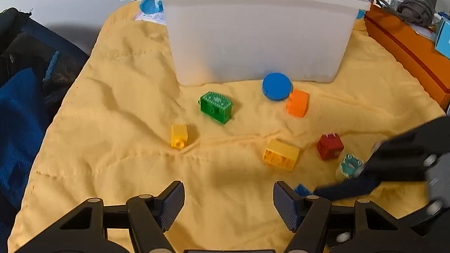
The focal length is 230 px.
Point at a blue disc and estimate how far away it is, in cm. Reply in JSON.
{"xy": [276, 85], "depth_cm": 29.6}
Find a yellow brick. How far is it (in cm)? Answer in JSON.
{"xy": [179, 130], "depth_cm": 23.5}
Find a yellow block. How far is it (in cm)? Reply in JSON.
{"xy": [279, 154], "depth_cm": 21.7}
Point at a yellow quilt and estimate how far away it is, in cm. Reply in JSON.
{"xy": [106, 147], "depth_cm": 22.6}
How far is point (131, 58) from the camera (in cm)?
33.1
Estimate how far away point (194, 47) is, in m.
0.270
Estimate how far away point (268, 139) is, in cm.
24.7
